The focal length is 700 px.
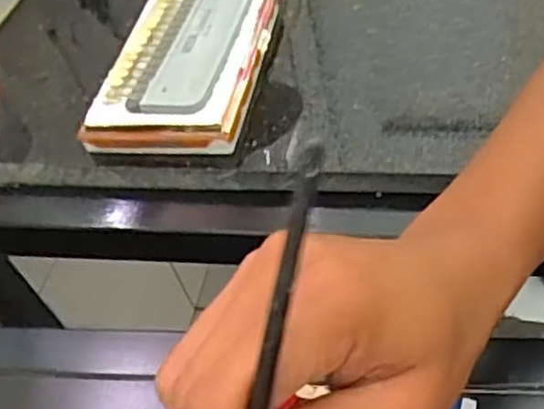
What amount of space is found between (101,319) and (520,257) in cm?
64.8

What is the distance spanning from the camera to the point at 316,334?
0.695ft

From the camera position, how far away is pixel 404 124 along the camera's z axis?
42.4 centimetres

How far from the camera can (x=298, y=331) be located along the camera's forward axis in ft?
0.695

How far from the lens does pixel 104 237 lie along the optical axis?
445 millimetres

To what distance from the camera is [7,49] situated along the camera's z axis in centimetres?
64.7

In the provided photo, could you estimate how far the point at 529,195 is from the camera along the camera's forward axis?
0.289m

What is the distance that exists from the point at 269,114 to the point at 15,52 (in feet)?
0.967

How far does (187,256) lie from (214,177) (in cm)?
5.3

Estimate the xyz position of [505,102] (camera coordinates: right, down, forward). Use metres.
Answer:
(0.149, -0.065, 0.428)

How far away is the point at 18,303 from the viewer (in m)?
0.802

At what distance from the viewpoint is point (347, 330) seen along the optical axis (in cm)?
21.3

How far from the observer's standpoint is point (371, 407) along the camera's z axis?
0.223 meters

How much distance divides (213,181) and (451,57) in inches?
7.02

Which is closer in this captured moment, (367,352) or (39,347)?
(367,352)

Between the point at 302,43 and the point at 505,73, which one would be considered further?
the point at 302,43

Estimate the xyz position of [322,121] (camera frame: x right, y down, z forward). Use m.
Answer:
(0.034, -0.053, 0.451)

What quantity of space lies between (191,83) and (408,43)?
0.150 metres

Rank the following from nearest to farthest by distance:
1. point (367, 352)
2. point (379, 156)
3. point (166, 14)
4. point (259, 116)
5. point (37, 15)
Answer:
point (367, 352)
point (379, 156)
point (259, 116)
point (166, 14)
point (37, 15)

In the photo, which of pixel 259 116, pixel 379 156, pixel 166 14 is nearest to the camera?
pixel 379 156

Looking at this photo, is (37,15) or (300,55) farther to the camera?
(37,15)

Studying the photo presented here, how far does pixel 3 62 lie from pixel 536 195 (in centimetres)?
50.9

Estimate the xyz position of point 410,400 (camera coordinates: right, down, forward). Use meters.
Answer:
(0.046, 0.065, 0.226)
